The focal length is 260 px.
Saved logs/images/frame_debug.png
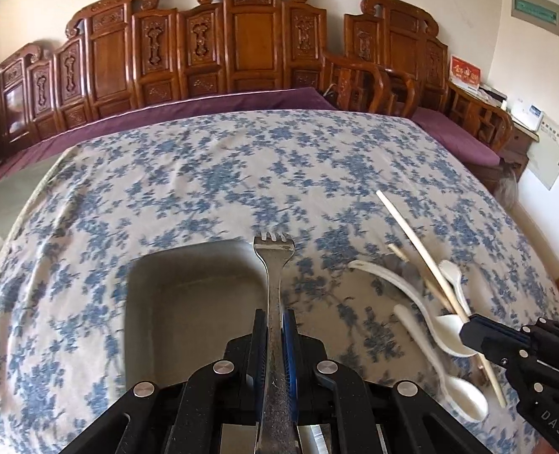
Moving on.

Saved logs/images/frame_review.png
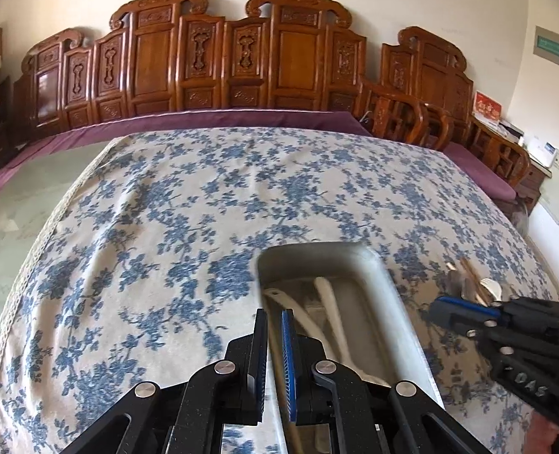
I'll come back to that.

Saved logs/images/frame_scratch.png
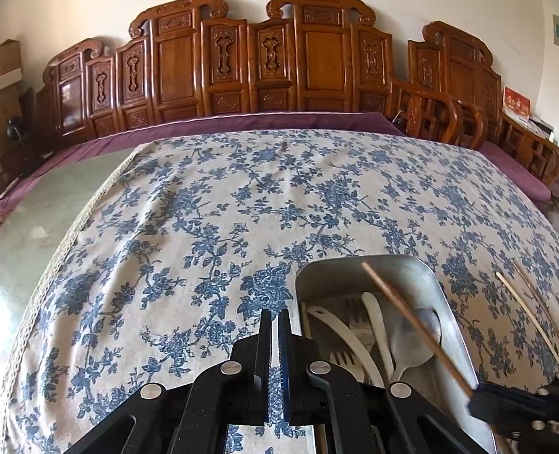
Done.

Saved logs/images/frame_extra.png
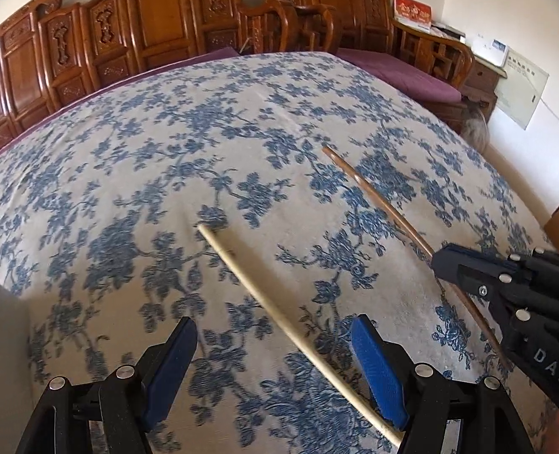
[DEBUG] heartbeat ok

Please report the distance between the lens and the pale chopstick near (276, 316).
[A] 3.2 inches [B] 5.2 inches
B

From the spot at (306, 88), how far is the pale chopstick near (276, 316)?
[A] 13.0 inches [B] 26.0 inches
A

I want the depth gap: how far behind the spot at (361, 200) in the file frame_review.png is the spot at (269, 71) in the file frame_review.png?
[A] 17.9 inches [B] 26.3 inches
B

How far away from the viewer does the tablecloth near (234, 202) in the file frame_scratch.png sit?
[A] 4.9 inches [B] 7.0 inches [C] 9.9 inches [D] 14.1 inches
D

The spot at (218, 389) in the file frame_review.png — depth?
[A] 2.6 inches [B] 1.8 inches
A

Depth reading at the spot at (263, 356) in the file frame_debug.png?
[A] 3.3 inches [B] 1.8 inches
A

